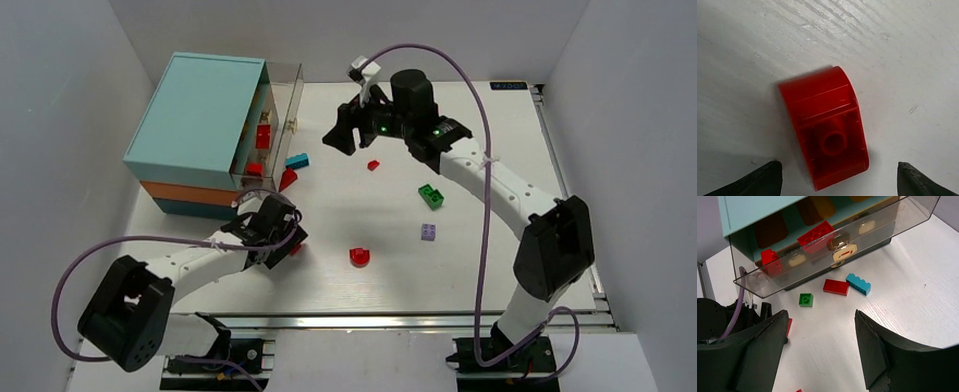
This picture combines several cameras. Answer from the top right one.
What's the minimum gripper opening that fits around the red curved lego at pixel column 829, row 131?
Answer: 33 millimeters.
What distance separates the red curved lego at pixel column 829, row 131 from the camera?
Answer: 131 millimeters.
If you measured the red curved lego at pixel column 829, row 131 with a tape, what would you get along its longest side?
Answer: 60 millimeters.
